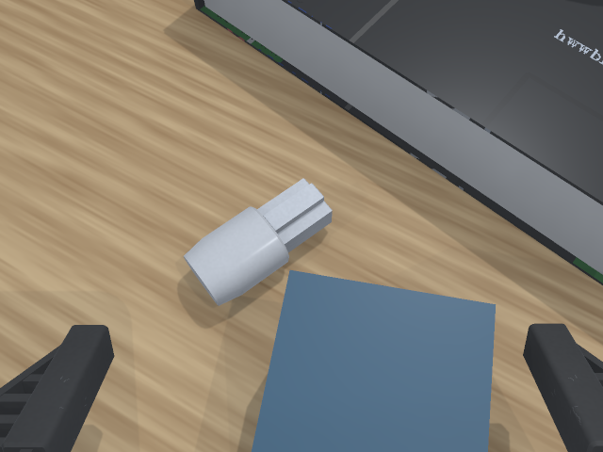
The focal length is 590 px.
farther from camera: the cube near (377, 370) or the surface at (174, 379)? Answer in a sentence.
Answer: Between the cube near (377, 370) and the surface at (174, 379), the more distant from the lens is the surface at (174, 379).
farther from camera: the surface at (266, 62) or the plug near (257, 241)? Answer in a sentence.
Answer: Between the surface at (266, 62) and the plug near (257, 241), the more distant from the lens is the surface at (266, 62).
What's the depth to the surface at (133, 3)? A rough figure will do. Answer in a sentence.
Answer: From where the picture was taken, the surface at (133, 3) is about 0.19 meters away.
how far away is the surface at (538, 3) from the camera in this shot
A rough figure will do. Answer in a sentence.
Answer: Along the camera's viewing axis, the surface at (538, 3) is 0.15 meters out.
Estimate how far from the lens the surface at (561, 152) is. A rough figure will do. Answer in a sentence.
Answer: The depth of the surface at (561, 152) is 0.13 meters.
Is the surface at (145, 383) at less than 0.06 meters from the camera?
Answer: No.
